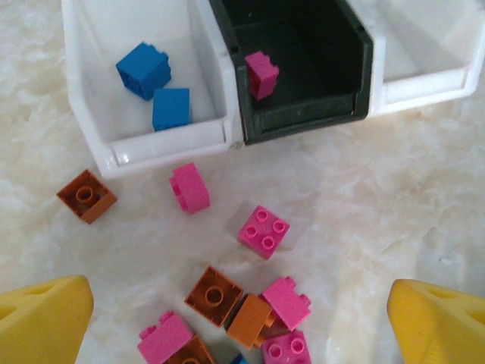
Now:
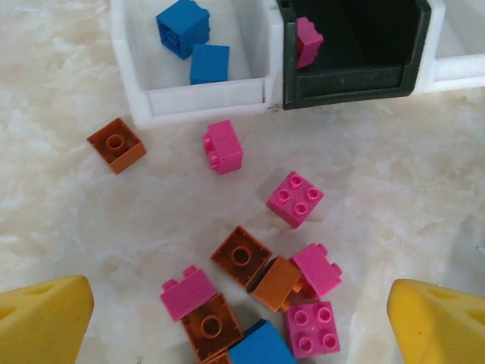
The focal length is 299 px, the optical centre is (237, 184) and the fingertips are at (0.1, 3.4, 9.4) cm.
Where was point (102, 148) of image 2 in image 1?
[72, 201]
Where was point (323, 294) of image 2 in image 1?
[294, 326]
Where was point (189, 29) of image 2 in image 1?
[149, 75]
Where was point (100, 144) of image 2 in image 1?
[69, 198]
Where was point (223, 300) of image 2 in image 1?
[199, 342]
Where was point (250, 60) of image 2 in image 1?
[211, 97]
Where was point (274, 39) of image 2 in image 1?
[227, 83]
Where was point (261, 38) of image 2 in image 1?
[217, 81]
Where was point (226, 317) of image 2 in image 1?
[204, 358]
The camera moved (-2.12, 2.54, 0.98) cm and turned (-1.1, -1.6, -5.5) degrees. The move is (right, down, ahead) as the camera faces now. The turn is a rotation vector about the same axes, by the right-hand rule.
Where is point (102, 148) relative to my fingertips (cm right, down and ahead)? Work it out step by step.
Match in image 1: (72, 201)
Lens distortion: small
Corrected for the turn = (72, 201) rotated by (1.1, 1.6, 5.5) degrees = (82, 180)
Parallax in y = 180 − 148 = 32 px
Pixels from centre = 180 − 184 = -4 px
Depth = (focal length × move down − pixels from centre × move ahead) ÷ parallax = (299 × 2.54 − (-4) × 0.98) ÷ 32 = (759.46 − (-3.92)) ÷ 32 = 763.38 ÷ 32 = 23.9 cm
Right of the camera = (x − centre x) × depth ÷ focal length = (102 − 237) × 23.9 ÷ 299 = -10.8 cm
Down from the camera = (y − centre y) × depth ÷ focal length = (148 − 184) × 23.9 ÷ 299 = -2.9 cm
From the fingertips = (right, down, depth) − fingertips = (-10.8, -2.9, 23.9) − (0.1, 3.4, 9.4) = (-10.9, -6.3, 14.5) cm
Is that point where the fingertips would close? no
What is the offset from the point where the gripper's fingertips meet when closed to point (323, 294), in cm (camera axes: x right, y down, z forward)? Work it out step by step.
Match in image 1: (294, 326)
Lens distortion: small
Corrected for the turn = (294, 326) rotated by (1.1, 1.6, 5.5) degrees = (289, 325)
Parallax in x = 289 − 323 = -34 px
Pixels from centre = 289 − 237 = 52 px
Depth = (focal length × move right − pixels from centre × move ahead) ÷ parallax = (299 × (-2.12) − 52 × 0.98) ÷ (-34) = (-633.88 − 50.96) ÷ (-34) = -684.84 ÷ (-34) = 20.1 cm
Right of the camera = (x − centre x) × depth ÷ focal length = (323 − 237) × 20.1 ÷ 299 = 5.8 cm
Down from the camera = (y − centre y) × depth ÷ focal length = (294 − 184) × 20.1 ÷ 299 = 7.4 cm
From the fingertips = (right, down, depth) − fingertips = (5.8, 7.4, 20.1) − (0.1, 3.4, 9.4) = (5.7, 4.0, 10.7) cm
Is that point where the fingertips would close? no
